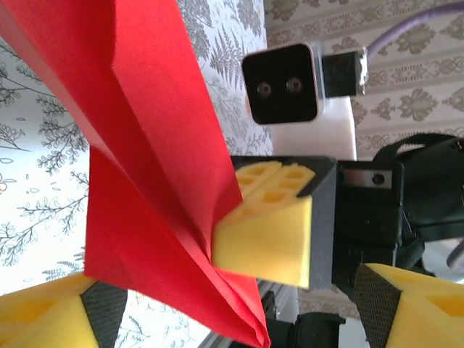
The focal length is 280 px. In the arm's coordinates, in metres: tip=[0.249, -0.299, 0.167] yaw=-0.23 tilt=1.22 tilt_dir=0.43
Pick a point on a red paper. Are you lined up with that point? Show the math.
Red paper: pixel (117, 59)
Going straight down, the gripper lands at: (236, 277)
Gap right in the image: about -0.049 m
Gap up in the image: about 0.053 m
Image right, in the arm's axes = (cos(yaw), sin(yaw)) = (cos(-0.23), sin(-0.23)) = (0.974, -0.228)
Image up, in the arm's axes = (-sin(yaw), cos(yaw)) = (0.228, 0.974)
Move = gap right * image right + gap up * image up = -0.049 * (0.974, -0.228) + 0.053 * (0.228, 0.974) = (-0.036, 0.063) m
New position = tip + move = (0.249, -0.299) + (-0.036, 0.063) = (0.213, -0.236) m
Distance to move = sqrt((-0.036)^2 + 0.063^2) = 0.073 m
Lined up (within 0.02 m)? 0.073 >= 0.02, so no
